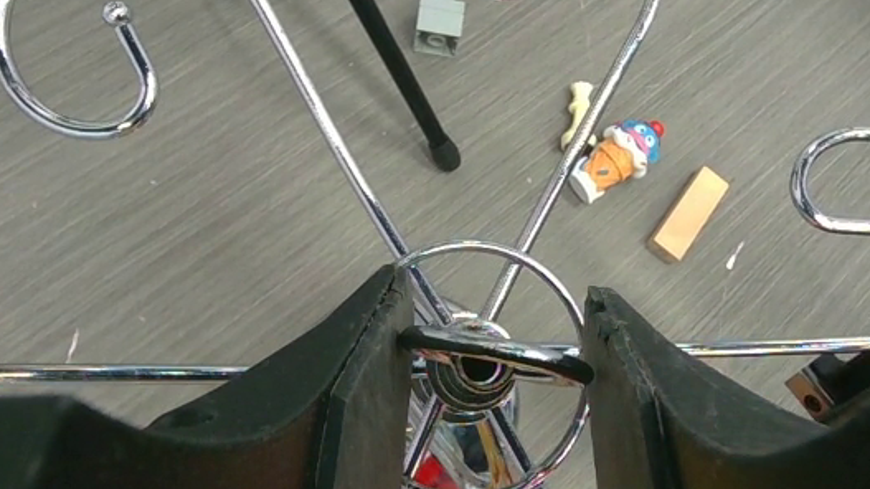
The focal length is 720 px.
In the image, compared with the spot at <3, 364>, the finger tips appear higher.
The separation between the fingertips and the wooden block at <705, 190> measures 40.8 centimeters.
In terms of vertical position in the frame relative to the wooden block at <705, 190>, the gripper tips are further down.
